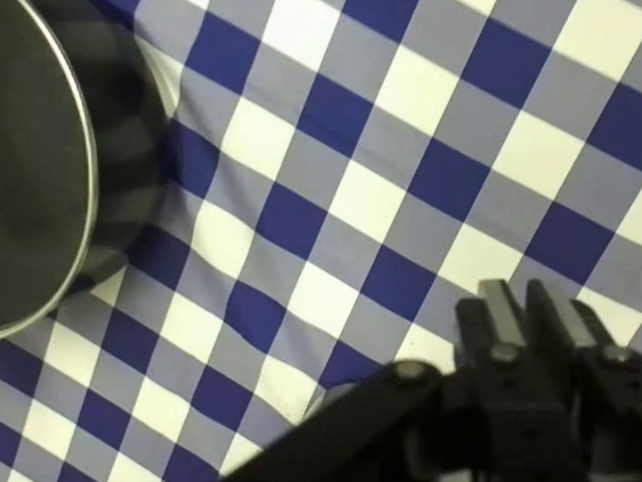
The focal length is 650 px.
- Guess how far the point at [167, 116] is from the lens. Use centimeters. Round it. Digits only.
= 48
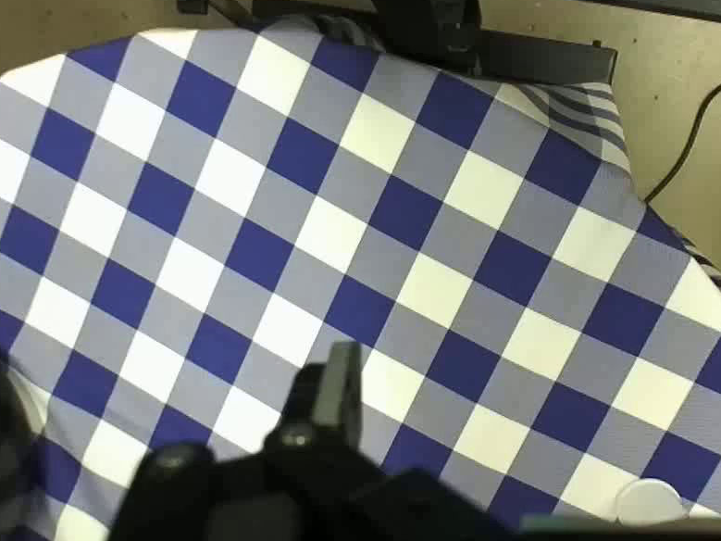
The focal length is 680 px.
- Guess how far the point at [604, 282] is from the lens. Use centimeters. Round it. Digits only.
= 47
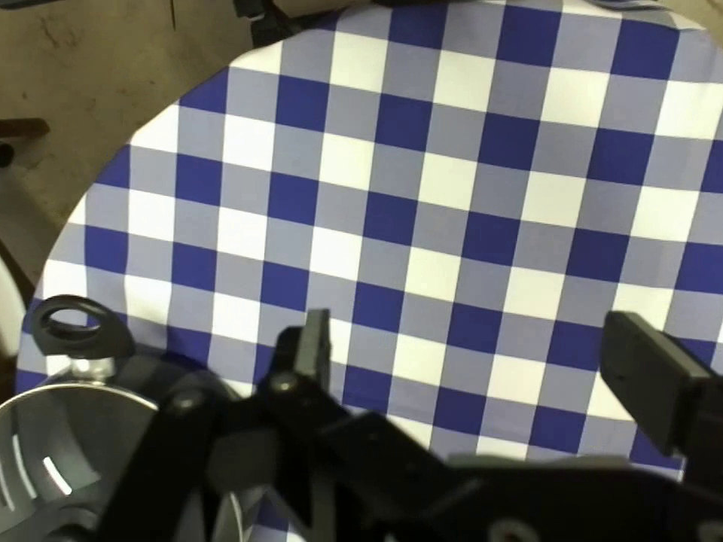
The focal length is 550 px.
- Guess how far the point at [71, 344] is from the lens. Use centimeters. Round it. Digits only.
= 43
